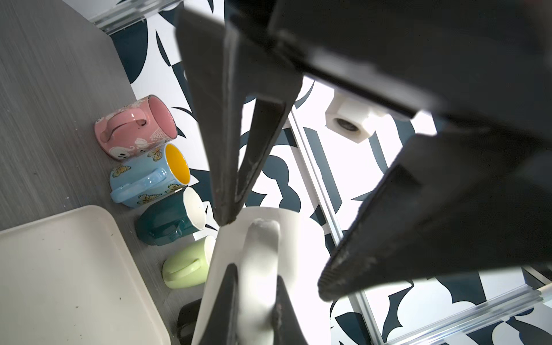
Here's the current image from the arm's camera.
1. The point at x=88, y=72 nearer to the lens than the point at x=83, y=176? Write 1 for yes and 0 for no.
0
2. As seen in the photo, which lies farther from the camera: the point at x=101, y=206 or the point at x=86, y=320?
The point at x=101, y=206 is further.
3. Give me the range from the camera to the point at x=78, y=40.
Maybe 16.1 inches.
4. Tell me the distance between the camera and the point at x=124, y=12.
Roughly 21.1 inches.
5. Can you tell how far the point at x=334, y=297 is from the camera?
It's about 2.9 inches away.
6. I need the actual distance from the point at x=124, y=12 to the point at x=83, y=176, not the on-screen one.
About 19.5 inches.
